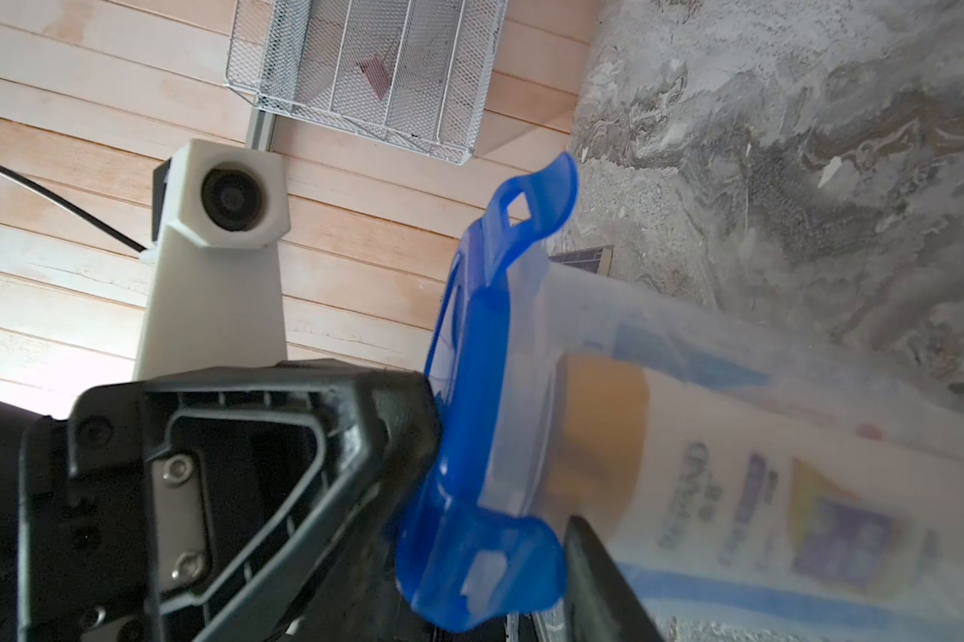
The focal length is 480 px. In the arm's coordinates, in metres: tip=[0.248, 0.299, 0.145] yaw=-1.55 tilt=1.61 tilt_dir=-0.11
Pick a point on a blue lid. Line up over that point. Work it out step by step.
Blue lid: at (472, 415)
Going straight down, the gripper lands at: (478, 547)
Error right in the picture ≈ 0.026 m
Error up in the picture ≈ 0.001 m
Picture right, in the arm's axes = (cos(yaw), sin(yaw)) = (cos(-1.55), sin(-1.55)) = (0.021, -1.000)
Picture up, in the arm's axes = (-sin(yaw), cos(yaw)) = (1.000, 0.021)
Move = error right × picture right + error up × picture up = 0.026 × (0.021, -1.000) + 0.001 × (1.000, 0.021) = (0.002, -0.026) m
Target = tip + move = (0.248, 0.299) + (0.002, -0.026) = (0.250, 0.273) m
Length of the move = √(0.002² + (-0.026)²) = 0.026 m
Lined up already (within 0.02 m)? 0.026 ≥ 0.02, so no
